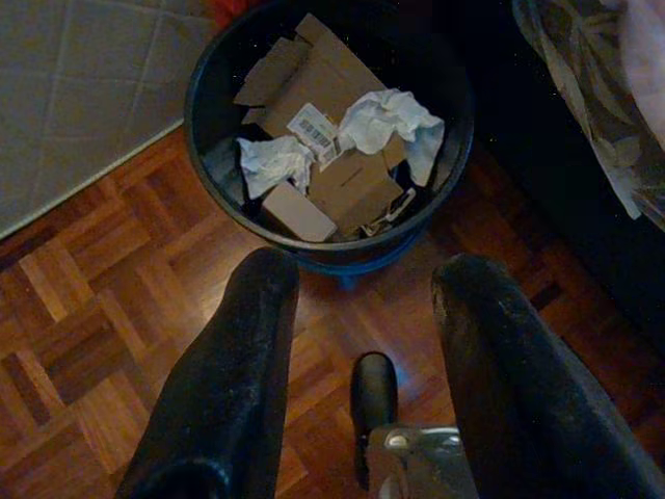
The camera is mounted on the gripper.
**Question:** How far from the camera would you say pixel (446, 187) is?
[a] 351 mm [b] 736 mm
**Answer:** a

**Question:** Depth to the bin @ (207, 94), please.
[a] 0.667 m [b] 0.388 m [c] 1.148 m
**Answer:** b

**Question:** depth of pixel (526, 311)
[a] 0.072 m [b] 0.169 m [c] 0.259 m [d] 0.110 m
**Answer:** a

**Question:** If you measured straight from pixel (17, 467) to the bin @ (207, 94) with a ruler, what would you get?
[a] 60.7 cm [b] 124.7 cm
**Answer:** a

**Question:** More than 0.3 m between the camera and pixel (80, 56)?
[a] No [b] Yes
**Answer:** b

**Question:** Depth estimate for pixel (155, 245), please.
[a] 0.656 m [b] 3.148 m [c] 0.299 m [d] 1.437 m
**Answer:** a

